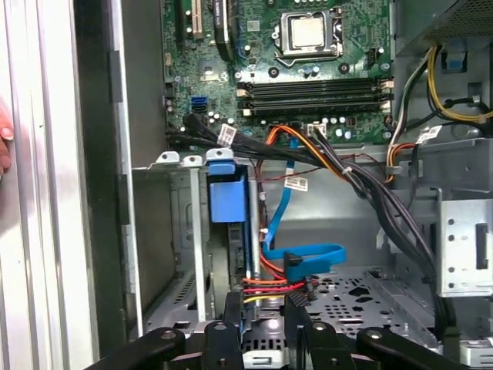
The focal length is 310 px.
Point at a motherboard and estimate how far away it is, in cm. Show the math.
Location: (252, 65)
Opposite edges: (165, 72), (391, 72)
Span in pixels = 391 - 165 = 226 px
Physical span ≈ 24.5 cm
Distance = focal length × physical span / span in pixels = 310 × 24.5 / 226 = 33.6 cm
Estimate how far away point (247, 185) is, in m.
0.211
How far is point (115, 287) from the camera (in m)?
0.190
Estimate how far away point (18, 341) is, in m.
0.386
